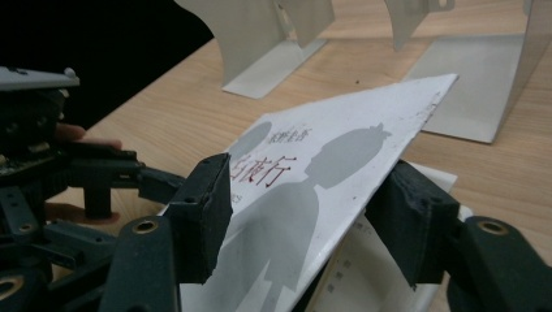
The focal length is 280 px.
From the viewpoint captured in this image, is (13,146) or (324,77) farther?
(324,77)

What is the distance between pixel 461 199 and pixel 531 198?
0.100 feet

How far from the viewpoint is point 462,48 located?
0.819 ft

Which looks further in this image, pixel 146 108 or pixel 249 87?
pixel 146 108

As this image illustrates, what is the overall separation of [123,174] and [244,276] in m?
0.17

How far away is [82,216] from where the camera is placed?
214 mm

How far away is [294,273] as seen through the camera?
2.82 inches

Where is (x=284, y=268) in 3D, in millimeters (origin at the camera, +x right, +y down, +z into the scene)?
(2, 30, 75)

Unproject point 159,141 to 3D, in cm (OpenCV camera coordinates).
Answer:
(-14.6, -1.8, 35.6)

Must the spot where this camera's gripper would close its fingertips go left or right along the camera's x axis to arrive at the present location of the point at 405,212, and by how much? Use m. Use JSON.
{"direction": "right", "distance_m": 0.024}

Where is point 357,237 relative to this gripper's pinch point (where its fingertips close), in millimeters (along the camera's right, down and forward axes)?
(38, 40, 48)

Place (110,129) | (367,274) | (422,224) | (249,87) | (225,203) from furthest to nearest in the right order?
(110,129) > (249,87) > (367,274) > (225,203) > (422,224)

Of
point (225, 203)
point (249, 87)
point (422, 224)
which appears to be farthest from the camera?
point (249, 87)

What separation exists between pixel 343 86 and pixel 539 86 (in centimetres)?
14.7

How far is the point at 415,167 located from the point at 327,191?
12.1 centimetres

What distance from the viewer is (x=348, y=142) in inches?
3.96

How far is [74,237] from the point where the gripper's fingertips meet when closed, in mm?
109

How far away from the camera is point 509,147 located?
0.17 metres

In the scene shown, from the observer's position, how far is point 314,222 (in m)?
0.08

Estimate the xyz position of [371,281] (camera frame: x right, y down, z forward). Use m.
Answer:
(0.049, 0.064, 0.143)

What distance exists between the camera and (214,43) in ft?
1.87

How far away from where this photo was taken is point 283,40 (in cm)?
42.8

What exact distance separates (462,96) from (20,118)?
0.954 feet

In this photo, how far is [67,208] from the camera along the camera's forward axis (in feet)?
0.71

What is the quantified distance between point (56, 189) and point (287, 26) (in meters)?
0.35

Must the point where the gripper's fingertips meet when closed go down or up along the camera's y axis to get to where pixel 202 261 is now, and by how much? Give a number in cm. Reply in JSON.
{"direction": "down", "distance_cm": 1.8}

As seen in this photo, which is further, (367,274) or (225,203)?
(367,274)
